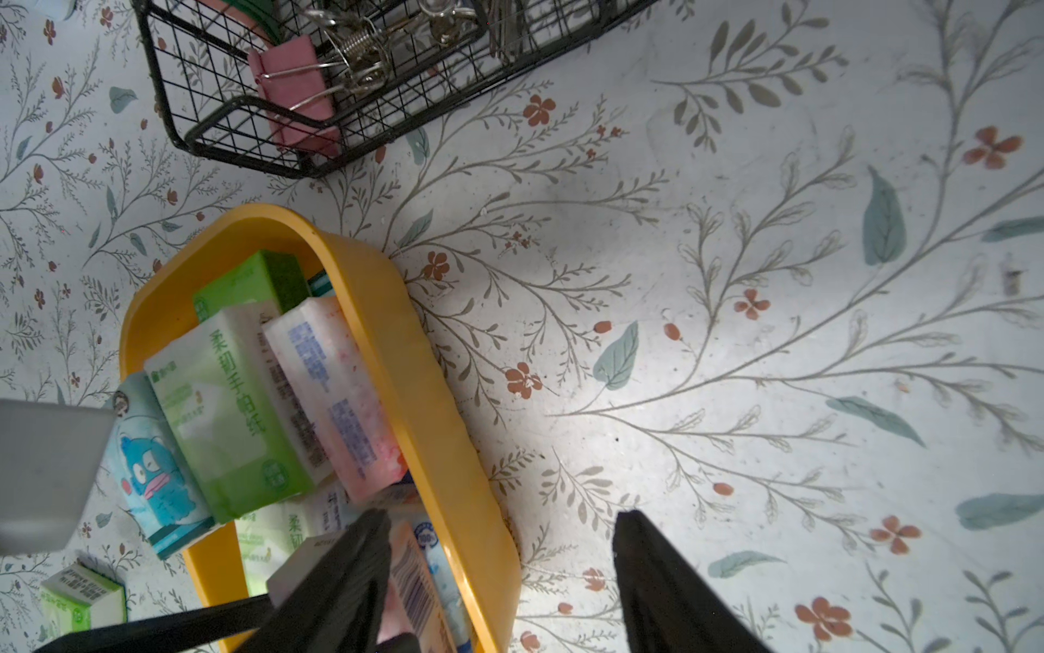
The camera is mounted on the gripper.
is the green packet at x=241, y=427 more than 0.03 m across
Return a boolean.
true
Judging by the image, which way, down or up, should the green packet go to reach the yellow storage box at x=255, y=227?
up
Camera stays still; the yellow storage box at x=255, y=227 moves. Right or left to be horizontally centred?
right
